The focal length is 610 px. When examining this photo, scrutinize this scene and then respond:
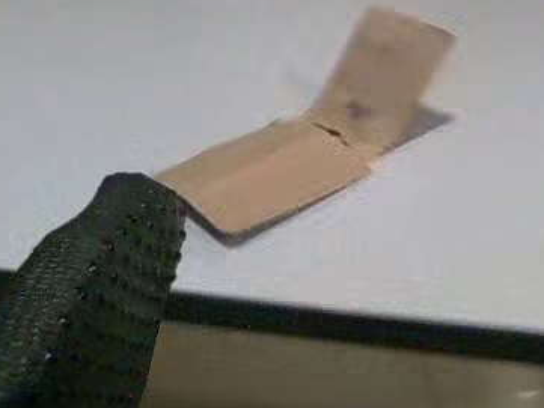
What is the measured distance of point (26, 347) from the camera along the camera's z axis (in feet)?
0.216

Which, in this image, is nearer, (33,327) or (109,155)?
(33,327)

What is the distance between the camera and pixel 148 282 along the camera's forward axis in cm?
9.1

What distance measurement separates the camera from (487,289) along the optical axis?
21.8 centimetres

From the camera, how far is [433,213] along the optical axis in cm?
25.9

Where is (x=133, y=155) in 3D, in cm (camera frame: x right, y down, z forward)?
(-6.7, -2.5, 31.0)

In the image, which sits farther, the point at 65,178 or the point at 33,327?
the point at 65,178

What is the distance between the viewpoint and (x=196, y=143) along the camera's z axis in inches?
12.51

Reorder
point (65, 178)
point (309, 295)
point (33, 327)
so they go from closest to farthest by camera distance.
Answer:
point (33, 327) → point (309, 295) → point (65, 178)

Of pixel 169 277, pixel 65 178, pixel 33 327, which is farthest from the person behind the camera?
pixel 65 178

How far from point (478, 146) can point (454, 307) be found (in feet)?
0.367

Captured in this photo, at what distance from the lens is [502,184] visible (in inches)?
10.55

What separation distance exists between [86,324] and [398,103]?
0.255 metres

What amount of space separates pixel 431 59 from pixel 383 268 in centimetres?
12.5

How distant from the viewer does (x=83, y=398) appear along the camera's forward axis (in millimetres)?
71

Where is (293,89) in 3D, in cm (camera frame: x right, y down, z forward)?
(1.3, -6.8, 35.7)

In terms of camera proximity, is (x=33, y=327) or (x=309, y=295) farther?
(x=309, y=295)

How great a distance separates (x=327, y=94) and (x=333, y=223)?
0.089 m

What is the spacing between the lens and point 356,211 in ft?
0.868

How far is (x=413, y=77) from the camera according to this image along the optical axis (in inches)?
11.91

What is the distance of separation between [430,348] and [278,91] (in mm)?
191

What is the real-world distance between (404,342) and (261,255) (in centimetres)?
6.5

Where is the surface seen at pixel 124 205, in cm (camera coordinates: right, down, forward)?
(-2.0, 0.0, 8.8)
